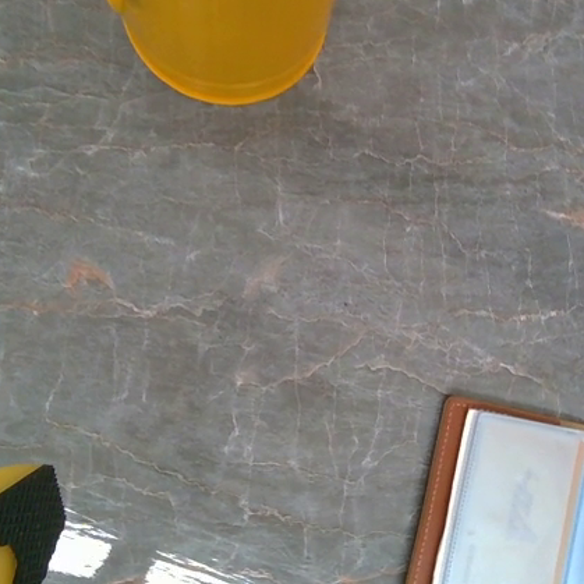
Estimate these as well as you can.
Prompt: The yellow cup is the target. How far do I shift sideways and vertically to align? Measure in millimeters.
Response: left by 33, then up by 72

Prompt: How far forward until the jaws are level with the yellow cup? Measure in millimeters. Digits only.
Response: 133

